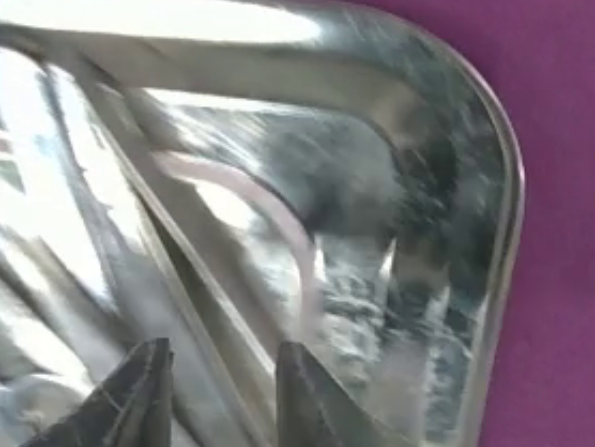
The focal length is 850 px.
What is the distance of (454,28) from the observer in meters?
0.151

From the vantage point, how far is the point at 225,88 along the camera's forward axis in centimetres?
16.1

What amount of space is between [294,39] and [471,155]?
0.038 meters

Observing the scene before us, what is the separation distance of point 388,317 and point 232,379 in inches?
1.52

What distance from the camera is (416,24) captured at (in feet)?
0.494

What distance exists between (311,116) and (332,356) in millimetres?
52

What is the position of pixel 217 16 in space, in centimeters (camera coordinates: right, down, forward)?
(-1.5, -3.8, 15.4)

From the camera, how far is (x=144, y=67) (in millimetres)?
162

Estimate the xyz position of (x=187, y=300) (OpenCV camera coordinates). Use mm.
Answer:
(-24, 17, 180)

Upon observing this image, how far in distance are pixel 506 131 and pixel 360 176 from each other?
0.090 feet

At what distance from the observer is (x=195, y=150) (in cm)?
16.7

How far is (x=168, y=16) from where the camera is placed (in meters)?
0.156

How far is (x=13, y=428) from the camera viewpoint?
0.205 meters

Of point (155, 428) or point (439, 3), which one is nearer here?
point (155, 428)

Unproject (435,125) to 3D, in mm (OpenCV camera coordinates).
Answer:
(25, -18, 155)

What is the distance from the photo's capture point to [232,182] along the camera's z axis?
0.550 ft

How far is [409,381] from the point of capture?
0.578 feet
